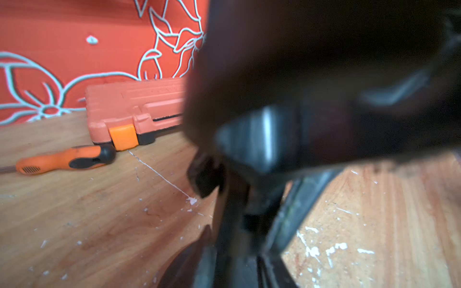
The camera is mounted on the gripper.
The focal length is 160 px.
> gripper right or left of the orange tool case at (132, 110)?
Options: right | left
right
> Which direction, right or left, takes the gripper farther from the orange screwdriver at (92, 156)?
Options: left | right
right
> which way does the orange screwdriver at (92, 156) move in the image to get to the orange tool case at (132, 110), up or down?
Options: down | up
up
